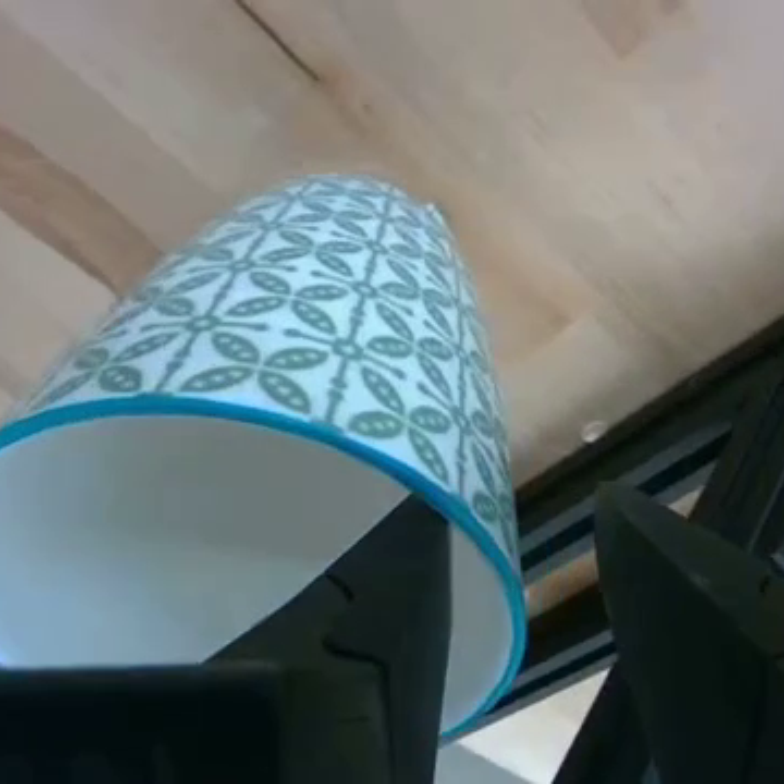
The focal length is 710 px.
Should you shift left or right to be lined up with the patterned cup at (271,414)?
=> left
